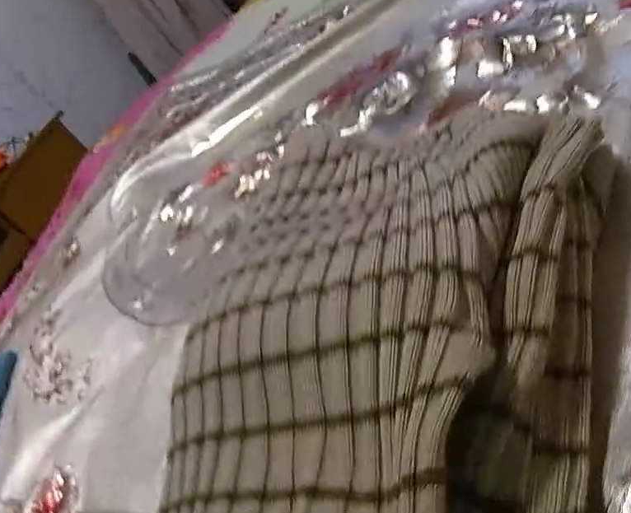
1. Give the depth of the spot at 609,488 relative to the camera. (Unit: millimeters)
From the viewpoint of this photo, the spot at 609,488 is 160 millimeters away.
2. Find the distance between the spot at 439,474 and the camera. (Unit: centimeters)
Along the camera's viewing axis, the spot at 439,474 is 13.9 centimeters out.
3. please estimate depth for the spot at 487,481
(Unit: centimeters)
In camera coordinates, the spot at 487,481 has a depth of 15.4 centimeters.
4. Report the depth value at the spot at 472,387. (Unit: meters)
Seen from the camera, the spot at 472,387 lies at a depth of 0.170 meters.
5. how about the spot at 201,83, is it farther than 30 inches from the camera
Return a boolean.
True
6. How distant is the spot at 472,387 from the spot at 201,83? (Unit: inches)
A straight line from the spot at 201,83 to the spot at 472,387 would be 40.7 inches long.
